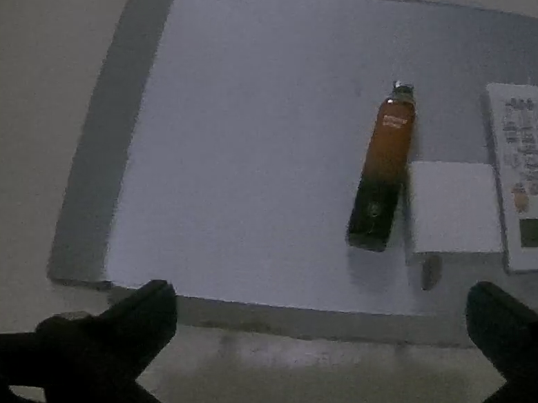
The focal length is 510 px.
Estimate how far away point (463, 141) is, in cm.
35.8
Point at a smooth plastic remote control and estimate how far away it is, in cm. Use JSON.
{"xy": [526, 165], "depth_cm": 33.4}
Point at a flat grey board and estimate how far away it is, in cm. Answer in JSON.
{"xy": [258, 130], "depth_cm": 35.3}
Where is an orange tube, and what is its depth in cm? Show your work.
Location: (387, 165)
Endpoints: (364, 162), (406, 172)
Size in pixels = sqrt((406 - 364)**2 + (172 - 162)**2) = 43 px
Actual size ~ 2.8 cm
Depth = focal length * actual size / size in pixels = 510 * 2.8 / 43 = 33.2 cm
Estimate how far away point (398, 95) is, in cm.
35.9
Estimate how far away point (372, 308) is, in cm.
30.4
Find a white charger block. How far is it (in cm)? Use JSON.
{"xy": [452, 213], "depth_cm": 30.7}
